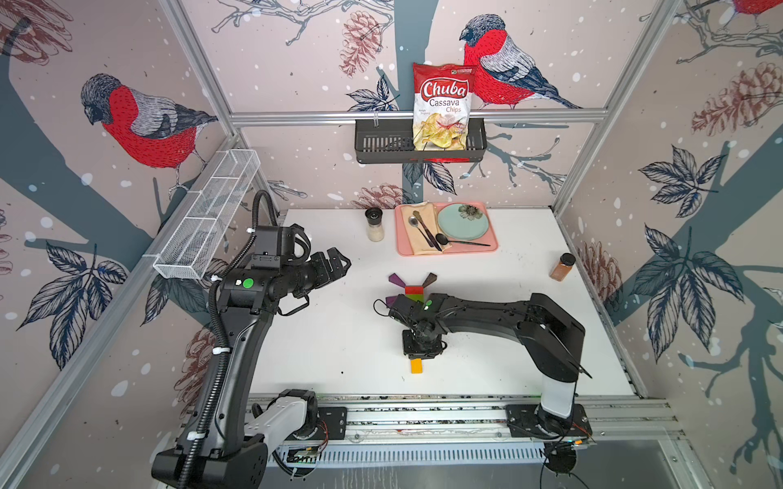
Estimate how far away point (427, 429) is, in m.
0.74
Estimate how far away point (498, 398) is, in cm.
80.9
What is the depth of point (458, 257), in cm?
108.5
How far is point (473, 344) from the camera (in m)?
0.88
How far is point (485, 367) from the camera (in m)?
0.82
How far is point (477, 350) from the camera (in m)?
0.87
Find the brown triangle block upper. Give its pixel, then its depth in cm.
(432, 277), 99.3 cm
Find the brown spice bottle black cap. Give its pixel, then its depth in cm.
(559, 272), 97.6 cm
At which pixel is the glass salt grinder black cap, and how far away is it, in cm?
(376, 233), 109.1 cm
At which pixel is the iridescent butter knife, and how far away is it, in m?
(436, 245), 1.103 m
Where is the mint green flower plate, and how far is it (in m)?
(454, 221), 1.166 m
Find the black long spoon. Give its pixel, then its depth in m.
(441, 238), 1.108 m
